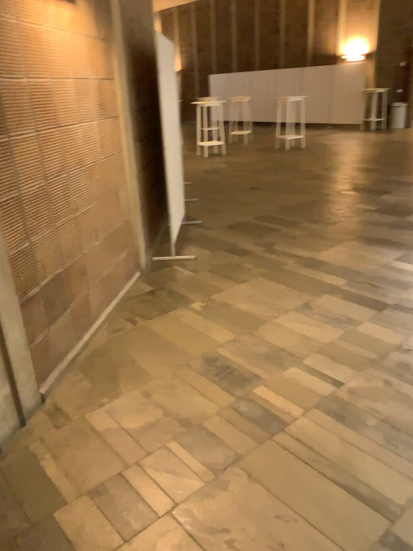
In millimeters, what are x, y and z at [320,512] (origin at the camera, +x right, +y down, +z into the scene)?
(424, 892, 1707)

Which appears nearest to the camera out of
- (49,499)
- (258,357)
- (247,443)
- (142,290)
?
(49,499)

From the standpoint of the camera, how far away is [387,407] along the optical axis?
88.0 inches

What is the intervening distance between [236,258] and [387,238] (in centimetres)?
156

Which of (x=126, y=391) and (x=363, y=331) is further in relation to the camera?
(x=363, y=331)

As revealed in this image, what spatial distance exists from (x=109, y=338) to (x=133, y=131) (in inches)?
75.7

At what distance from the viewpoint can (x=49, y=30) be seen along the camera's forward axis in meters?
2.42

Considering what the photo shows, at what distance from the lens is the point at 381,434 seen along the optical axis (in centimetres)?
206

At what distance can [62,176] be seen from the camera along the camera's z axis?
2.59 metres

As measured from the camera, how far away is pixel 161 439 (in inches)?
83.2

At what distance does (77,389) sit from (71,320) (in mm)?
432

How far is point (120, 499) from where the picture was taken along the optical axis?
5.94 ft

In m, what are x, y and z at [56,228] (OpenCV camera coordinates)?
(-0.84, -0.25, 2.53)

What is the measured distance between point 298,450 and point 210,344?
1.00 meters

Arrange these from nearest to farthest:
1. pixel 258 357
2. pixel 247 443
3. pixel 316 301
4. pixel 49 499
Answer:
pixel 49 499, pixel 247 443, pixel 258 357, pixel 316 301

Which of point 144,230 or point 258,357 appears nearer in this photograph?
point 258,357

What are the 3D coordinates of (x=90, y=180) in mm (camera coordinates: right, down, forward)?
(-762, -606, 2969)

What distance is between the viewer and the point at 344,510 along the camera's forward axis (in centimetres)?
171

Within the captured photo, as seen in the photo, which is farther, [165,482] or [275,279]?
[275,279]

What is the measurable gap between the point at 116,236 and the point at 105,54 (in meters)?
1.27

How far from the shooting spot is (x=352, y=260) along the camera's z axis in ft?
13.4

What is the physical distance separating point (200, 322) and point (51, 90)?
1.69 m

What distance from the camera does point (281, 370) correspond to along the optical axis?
257cm
